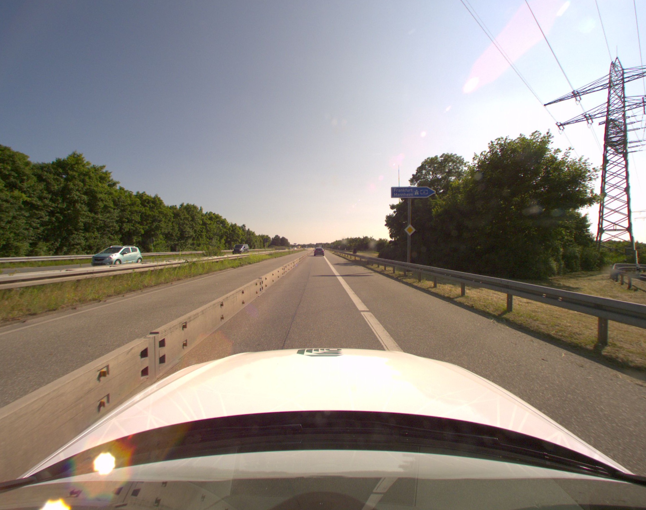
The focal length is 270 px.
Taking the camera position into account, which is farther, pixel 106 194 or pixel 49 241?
pixel 106 194

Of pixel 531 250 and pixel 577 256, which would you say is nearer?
pixel 531 250

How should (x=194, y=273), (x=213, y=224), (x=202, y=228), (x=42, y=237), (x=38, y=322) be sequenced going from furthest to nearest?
(x=213, y=224) → (x=202, y=228) → (x=42, y=237) → (x=194, y=273) → (x=38, y=322)

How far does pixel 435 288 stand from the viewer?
10.2m

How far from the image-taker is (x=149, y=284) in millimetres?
10814

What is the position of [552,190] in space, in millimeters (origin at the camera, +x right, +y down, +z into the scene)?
(15149, -4206, 18351)

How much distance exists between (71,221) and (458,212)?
35200 millimetres

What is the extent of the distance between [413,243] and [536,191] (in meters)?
10.5

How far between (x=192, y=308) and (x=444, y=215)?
22.3 metres

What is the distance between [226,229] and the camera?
7222 cm

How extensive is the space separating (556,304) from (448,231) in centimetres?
2184

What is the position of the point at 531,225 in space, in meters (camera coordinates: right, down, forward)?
(15.64, -2.17, 20.99)

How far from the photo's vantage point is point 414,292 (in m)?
9.29

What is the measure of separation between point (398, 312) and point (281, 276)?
8.22 metres

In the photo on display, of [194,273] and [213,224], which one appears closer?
[194,273]

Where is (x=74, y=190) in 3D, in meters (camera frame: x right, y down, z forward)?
(-23.36, -5.99, 24.77)

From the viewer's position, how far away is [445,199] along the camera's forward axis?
25.1 m

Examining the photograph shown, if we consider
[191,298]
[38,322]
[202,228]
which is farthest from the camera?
[202,228]

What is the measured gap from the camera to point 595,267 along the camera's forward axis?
1386 inches

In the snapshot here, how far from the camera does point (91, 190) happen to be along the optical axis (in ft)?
89.6

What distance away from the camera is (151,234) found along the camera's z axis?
38049 mm

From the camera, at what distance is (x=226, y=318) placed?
5516 mm

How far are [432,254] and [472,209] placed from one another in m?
5.38
